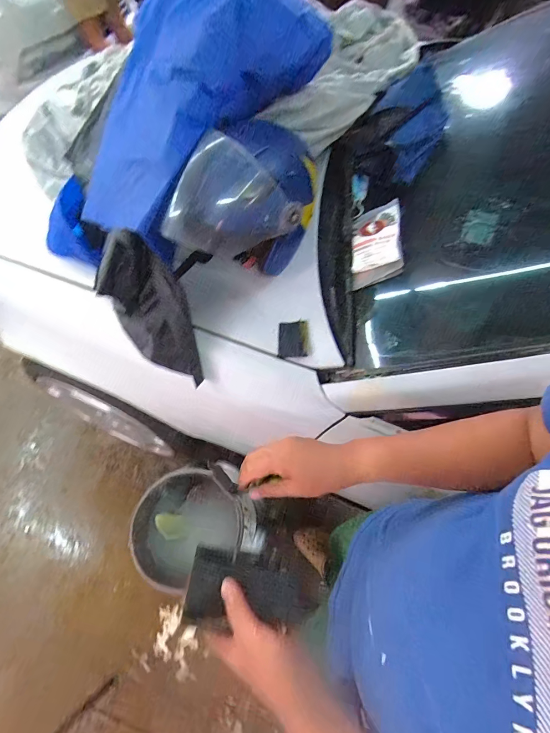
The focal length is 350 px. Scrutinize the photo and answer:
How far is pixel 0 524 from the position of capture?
1351 mm

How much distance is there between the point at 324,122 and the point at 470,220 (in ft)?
1.272

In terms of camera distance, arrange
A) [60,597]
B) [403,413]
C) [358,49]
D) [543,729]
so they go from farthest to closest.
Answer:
[60,597], [358,49], [403,413], [543,729]

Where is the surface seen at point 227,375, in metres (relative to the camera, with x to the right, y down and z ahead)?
(-0.092, 0.017, 0.681)

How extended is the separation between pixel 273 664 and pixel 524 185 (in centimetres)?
90.9

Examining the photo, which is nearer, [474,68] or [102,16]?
[474,68]

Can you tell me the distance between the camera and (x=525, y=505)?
27.5 cm

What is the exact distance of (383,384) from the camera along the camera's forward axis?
1.974 ft

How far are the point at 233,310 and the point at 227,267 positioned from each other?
90 millimetres

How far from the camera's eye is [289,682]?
0.365 meters

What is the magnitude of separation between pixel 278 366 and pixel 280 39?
62.1cm

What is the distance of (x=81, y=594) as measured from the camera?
1162 mm

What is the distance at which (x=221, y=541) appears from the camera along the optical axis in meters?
0.788

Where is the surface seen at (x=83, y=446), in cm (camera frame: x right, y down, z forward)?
(-76.1, 31.9, 139.7)

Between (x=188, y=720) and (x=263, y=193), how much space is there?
57.02 inches

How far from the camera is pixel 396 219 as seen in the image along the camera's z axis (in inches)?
27.24

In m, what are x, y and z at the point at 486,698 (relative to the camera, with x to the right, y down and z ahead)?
(0.148, 0.233, 0.246)

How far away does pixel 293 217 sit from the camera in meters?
0.617

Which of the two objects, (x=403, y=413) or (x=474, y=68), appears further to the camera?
(x=474, y=68)

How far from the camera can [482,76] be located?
148.0 centimetres

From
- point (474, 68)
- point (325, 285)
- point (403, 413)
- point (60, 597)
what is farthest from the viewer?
point (474, 68)

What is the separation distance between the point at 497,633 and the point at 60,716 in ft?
4.917

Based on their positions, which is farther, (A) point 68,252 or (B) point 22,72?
(B) point 22,72
